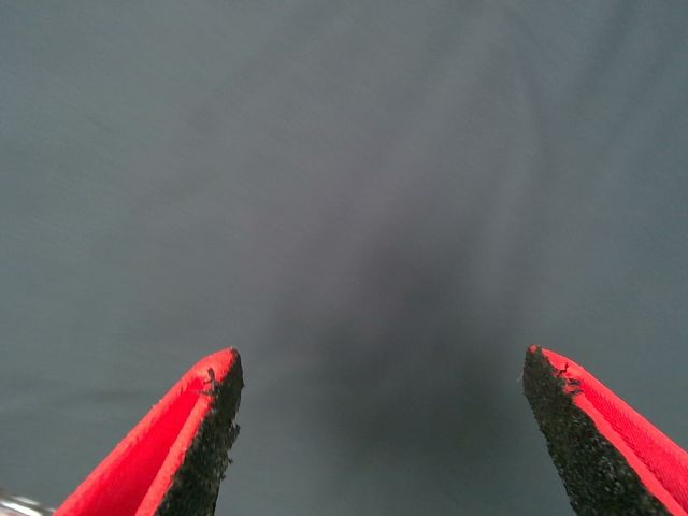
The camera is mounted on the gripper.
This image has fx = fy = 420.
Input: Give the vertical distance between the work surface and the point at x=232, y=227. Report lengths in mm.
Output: 0 millimeters.
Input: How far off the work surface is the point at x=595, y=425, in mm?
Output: 119 millimeters.
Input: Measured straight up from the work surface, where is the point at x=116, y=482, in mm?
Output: 125 millimeters.
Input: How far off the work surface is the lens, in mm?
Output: 180 millimeters.
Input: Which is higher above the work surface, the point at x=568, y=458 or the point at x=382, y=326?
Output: The point at x=568, y=458.
